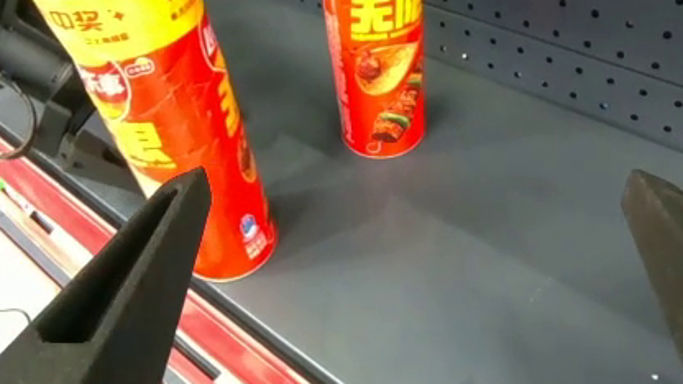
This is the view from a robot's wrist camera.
Is the spot at pixel [522, 251] out past 200mm from the camera? Reply YES or NO. YES
What's the distance between the spot at pixel [614, 350] and the spot at pixel [362, 187]? Answer in a sentence. The direct distance between the spot at pixel [614, 350] and the spot at pixel [362, 187] works out to 199mm.
From where this photo was taken, how far away is the spot at pixel [362, 187]? Answer in a sentence. In this image, the depth of the spot at pixel [362, 187] is roughly 405mm.
How far from the camera would you say the spot at pixel [166, 143] is? Answer in a sentence. The distance between the lens and the spot at pixel [166, 143] is 276mm.
